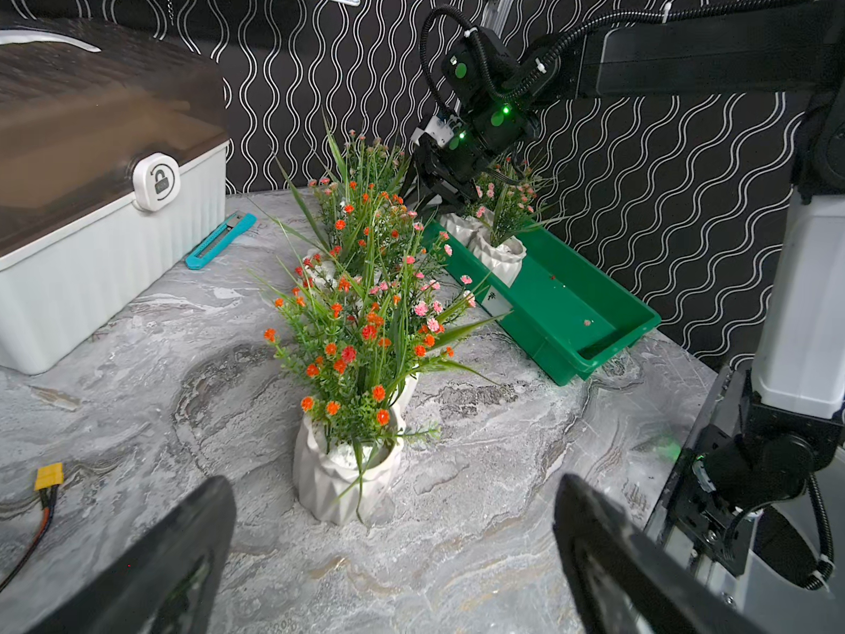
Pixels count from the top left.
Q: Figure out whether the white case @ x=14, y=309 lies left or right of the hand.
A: left
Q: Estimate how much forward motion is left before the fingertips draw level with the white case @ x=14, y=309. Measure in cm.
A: 18.1 centimetres
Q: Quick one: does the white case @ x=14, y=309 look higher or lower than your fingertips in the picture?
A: higher
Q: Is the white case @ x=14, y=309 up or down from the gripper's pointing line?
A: down
